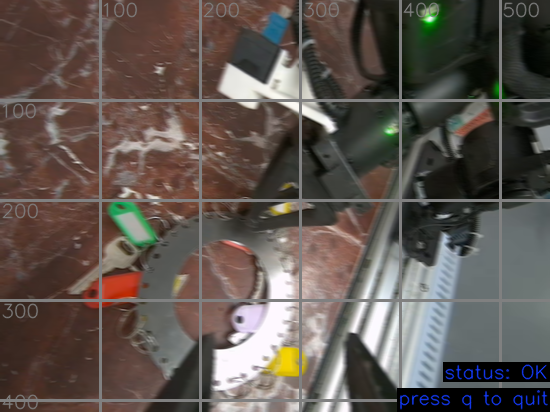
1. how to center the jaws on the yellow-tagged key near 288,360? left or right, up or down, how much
1 cm to the right and 15 cm down to line up with the yellow-tagged key near 288,360.
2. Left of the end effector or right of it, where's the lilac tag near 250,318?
Going by the photo, left.
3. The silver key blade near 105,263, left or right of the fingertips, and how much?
14 cm to the left or so.
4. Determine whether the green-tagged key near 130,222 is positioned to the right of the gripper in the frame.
no
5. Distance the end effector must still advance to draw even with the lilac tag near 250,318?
About 11 cm, forward only.
